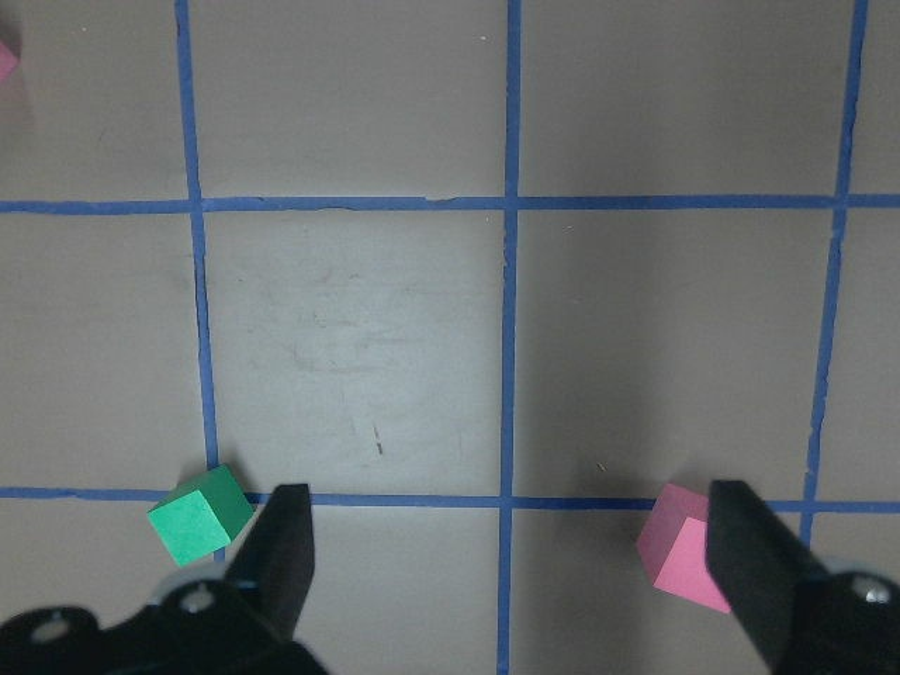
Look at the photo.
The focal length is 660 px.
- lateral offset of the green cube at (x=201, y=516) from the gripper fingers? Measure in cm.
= left 21.4
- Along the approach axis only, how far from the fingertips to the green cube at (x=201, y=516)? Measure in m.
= 0.305
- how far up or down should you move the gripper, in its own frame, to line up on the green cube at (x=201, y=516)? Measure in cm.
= down 16.5
